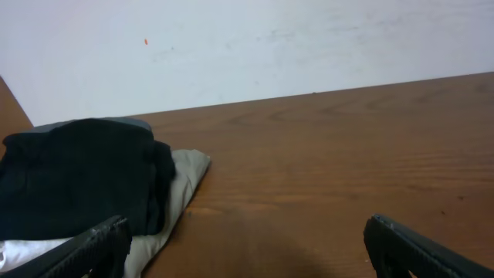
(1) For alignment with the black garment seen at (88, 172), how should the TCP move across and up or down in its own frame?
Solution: 163 mm to the left; 70 mm down
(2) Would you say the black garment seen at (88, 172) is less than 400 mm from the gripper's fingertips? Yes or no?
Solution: yes
